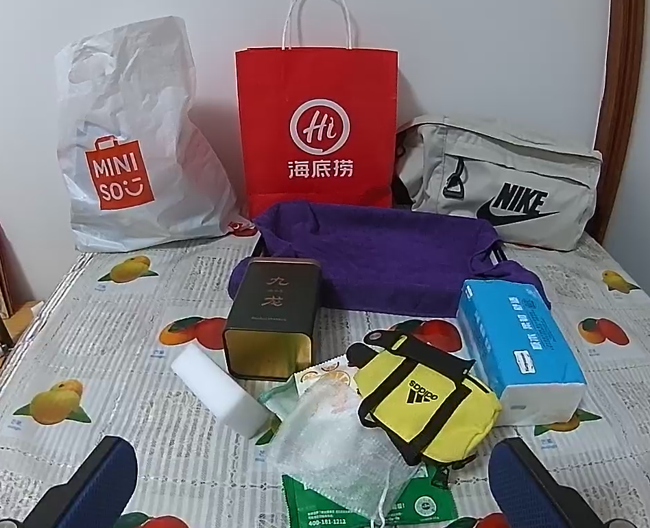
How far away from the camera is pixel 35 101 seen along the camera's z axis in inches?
23.56

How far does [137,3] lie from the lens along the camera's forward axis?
21.81 inches

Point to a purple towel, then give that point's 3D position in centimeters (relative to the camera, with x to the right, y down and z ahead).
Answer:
(383, 256), at (8.1, -1.2, 58.0)

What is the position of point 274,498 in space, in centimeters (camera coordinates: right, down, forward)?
(-3.7, 17.2, 27.6)

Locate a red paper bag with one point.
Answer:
(318, 125)

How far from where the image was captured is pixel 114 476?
8.4 cm

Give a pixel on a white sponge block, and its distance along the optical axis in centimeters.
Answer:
(219,389), 30.1 centimeters

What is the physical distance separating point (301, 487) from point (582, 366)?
339 millimetres

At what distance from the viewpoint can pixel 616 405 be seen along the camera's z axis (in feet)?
1.138

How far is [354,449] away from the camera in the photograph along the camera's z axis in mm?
296

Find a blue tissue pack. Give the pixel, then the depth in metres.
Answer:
(520,345), 0.344 metres

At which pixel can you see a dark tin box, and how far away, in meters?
(273,317), 0.363 meters

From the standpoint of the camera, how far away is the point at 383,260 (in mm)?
567

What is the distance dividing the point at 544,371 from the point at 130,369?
0.392 meters

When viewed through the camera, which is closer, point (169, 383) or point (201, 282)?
point (169, 383)

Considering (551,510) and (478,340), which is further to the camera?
(478,340)

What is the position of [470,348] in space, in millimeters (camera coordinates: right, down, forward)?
(151, 84, 410)

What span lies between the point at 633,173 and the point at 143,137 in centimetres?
88.5

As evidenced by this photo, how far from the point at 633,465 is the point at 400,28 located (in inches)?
27.31

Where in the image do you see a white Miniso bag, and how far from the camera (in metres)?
[129, 146], 0.479 metres

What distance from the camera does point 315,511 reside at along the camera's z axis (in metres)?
0.257

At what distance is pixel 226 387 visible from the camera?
0.301 m

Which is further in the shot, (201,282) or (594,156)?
(594,156)
